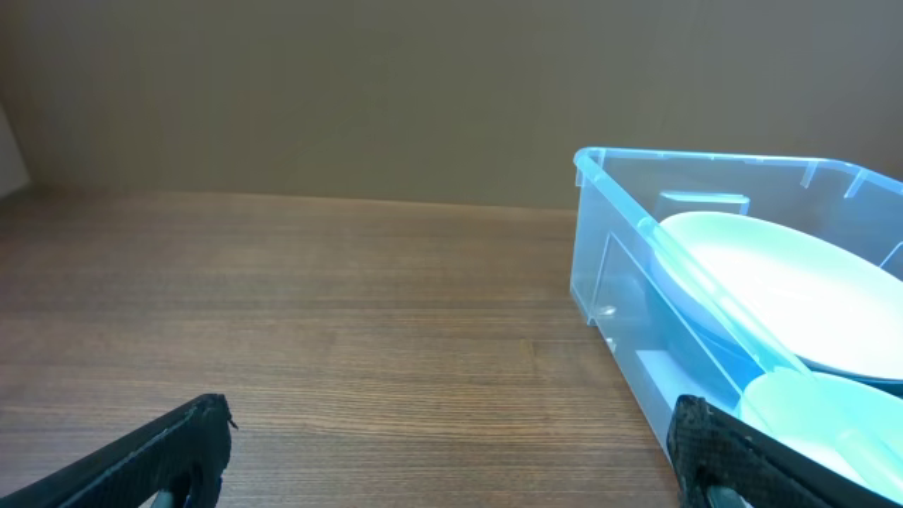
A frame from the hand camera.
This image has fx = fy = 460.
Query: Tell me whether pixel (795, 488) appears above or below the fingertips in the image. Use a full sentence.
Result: Pixel (795, 488) appears below the fingertips in the image.
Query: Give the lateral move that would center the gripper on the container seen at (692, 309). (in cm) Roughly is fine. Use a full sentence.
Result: The horizontal offset in the image from the tool tip to the container seen at (692, 309) is 13 cm right.
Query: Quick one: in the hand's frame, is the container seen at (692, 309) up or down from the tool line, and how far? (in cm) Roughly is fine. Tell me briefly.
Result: Move 6 cm down.
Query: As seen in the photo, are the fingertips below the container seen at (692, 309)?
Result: Yes.
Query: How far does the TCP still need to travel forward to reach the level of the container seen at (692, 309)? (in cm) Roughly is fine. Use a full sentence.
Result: The gripper's remaining advance to be level with the container seen at (692, 309) is 13 cm.
